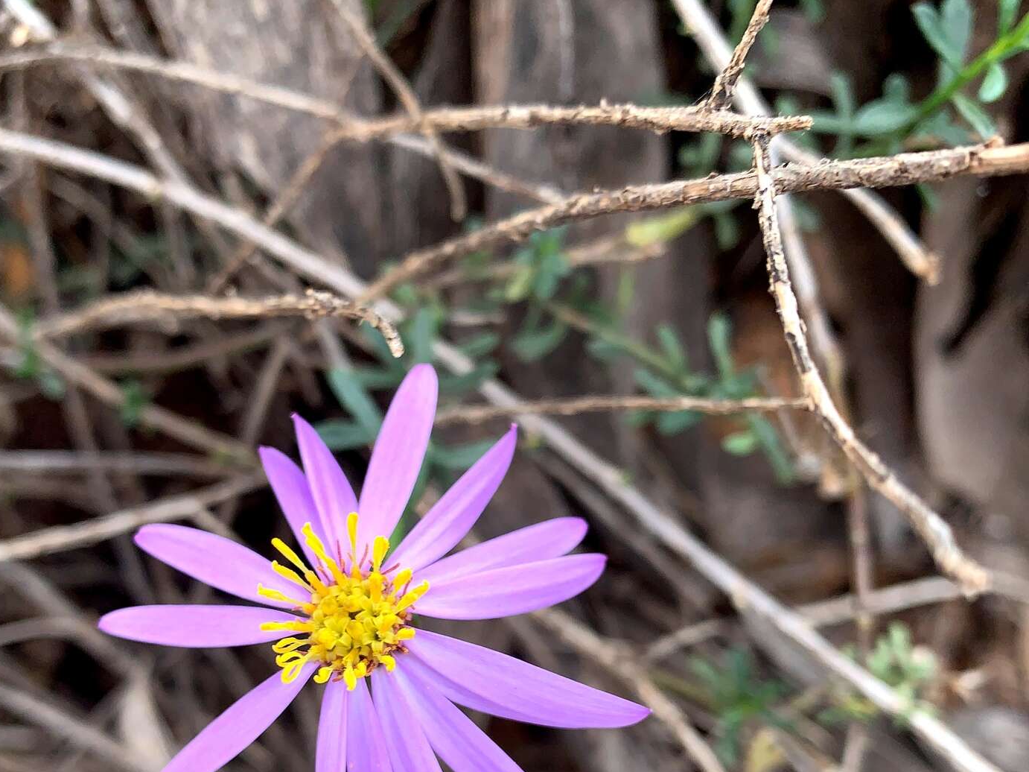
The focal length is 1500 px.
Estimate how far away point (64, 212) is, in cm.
14.9
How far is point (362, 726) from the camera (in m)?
0.104
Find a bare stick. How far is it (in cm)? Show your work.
Location: (828, 407)
Opposite edges: (755, 142), (966, 591)
Apparent size = √((966 − 755)² + (591 − 142)²) = 496 px
True size ≈ 3.2 cm
Distance = focal length × true size ÷ apparent size = 1500 × 3.2 ÷ 496 = 9.7 cm
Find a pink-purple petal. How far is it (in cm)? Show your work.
Location: (520, 688)
Opposite edges: (413, 652), (642, 719)
Apparent size = √((642 − 413)² + (719 − 652)²) = 239 px
True size ≈ 1.5 cm
Distance = focal length × true size ÷ apparent size = 1500 × 1.5 ÷ 239 = 9.4 cm
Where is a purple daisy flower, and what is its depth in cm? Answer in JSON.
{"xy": [380, 632], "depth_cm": 10.5}
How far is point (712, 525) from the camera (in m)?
0.150
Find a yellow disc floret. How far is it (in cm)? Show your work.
Location: (343, 610)
Opposite edges: (325, 682), (357, 516)
Apparent size = √((357 − 325)² + (682 − 516)²) = 169 px
True size ≈ 1.2 cm
Distance = focal length × true size ÷ apparent size = 1500 × 1.2 ÷ 169 = 10.7 cm
